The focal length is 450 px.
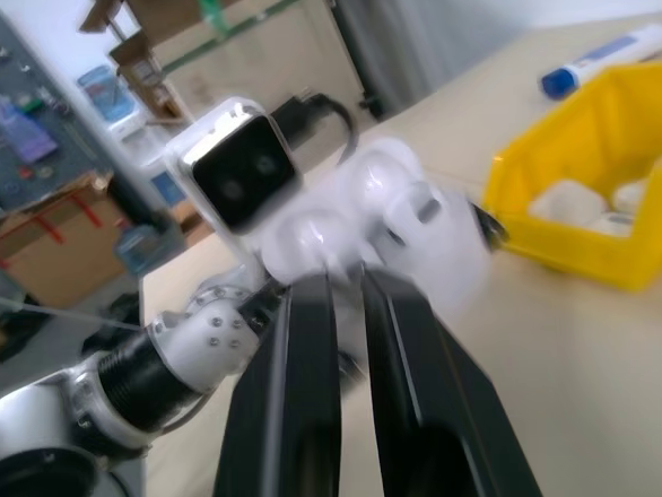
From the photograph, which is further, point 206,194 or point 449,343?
point 206,194

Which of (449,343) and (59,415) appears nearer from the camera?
(449,343)

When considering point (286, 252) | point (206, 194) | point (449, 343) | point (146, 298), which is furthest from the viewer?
point (146, 298)

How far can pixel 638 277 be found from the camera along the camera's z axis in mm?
265

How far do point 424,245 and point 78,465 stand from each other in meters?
0.238

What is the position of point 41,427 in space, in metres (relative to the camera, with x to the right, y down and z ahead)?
(-0.161, 0.099, 0.242)

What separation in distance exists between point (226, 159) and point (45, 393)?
0.621 ft

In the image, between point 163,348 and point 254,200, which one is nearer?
point 254,200

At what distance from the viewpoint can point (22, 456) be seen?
229 millimetres

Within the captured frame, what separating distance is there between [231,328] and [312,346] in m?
0.201

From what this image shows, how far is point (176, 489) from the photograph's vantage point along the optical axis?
1.001 feet

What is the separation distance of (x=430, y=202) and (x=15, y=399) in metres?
0.266

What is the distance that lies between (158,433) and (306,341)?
0.260m

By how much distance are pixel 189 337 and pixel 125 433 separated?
70mm

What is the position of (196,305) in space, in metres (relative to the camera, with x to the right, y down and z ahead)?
(-0.081, 0.034, 0.267)

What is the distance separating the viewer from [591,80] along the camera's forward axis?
37.2 centimetres

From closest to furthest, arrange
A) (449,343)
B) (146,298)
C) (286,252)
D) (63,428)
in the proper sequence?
(449,343) < (286,252) < (63,428) < (146,298)

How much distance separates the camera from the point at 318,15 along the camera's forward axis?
3.342ft

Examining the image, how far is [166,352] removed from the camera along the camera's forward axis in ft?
0.854

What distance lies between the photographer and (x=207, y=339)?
0.257m

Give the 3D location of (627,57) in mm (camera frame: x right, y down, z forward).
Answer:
(356, -230, 542)

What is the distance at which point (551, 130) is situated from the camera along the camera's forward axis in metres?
0.352

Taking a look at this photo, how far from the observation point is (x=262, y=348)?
69mm
